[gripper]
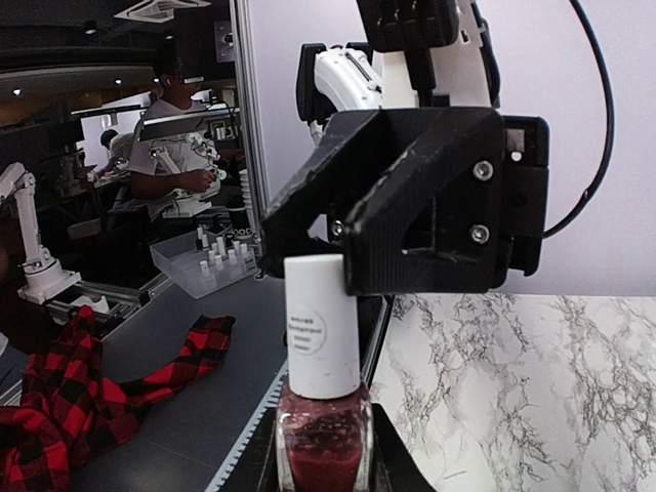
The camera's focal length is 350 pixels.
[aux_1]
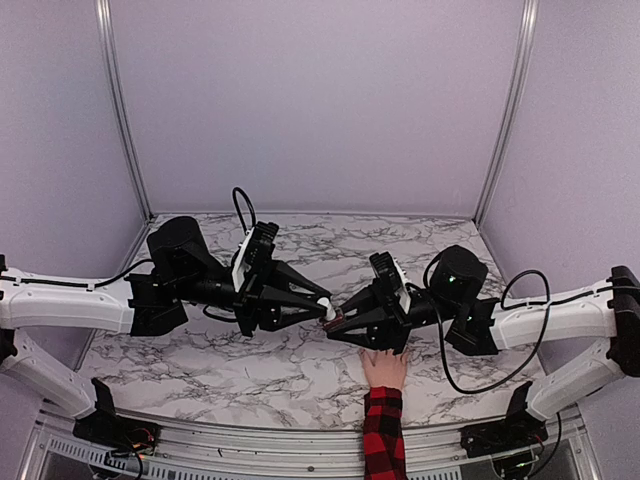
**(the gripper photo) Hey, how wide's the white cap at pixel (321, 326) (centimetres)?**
1.5

